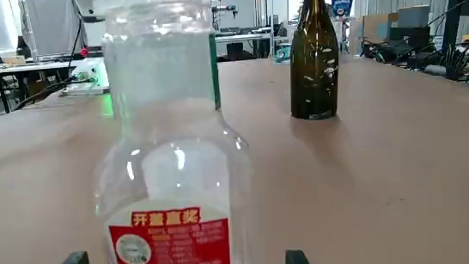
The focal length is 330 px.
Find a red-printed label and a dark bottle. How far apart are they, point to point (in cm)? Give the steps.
Red-printed label: pixel (170, 254), depth ≈ 11.2 cm
Dark bottle: pixel (313, 61), depth ≈ 59.0 cm
Gap across the image ≈ 26.3 cm
Depth gap = 59.0 - 11.2 = 47.8 cm
Straight-line distance = √(gap across the image² + depth gap²) = √(26.3² + 47.8²) = 54.6 cm
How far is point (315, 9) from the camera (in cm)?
57.6
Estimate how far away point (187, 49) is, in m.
0.110
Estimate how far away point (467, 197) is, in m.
0.319
